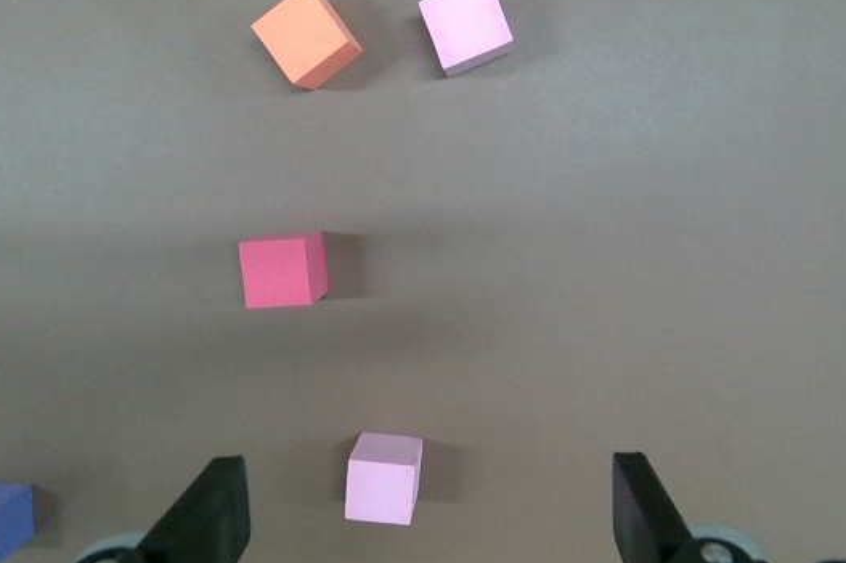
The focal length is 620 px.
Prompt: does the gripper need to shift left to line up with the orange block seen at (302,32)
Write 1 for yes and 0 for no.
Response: 1

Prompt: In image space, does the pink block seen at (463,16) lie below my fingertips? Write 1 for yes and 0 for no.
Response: 0

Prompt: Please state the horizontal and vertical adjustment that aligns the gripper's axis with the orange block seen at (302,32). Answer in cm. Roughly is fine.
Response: left 13, then up 19

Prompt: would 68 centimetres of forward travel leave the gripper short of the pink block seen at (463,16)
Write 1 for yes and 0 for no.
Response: 0

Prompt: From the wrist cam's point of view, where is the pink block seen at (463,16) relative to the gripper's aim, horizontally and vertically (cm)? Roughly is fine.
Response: right 1, then up 20

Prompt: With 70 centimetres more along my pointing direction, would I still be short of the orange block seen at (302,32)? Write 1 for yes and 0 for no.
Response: 0

